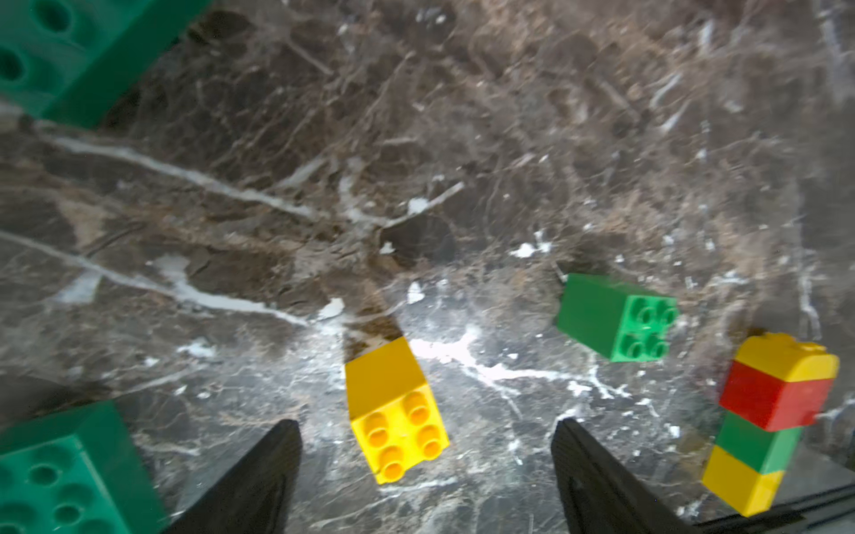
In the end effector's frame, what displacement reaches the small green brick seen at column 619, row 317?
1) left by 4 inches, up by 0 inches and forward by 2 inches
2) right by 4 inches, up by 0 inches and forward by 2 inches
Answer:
2
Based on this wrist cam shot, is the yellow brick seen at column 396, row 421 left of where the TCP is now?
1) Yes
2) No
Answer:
1
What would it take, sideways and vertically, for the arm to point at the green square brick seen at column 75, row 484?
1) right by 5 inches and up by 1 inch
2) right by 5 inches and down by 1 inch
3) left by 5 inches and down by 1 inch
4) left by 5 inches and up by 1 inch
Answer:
3
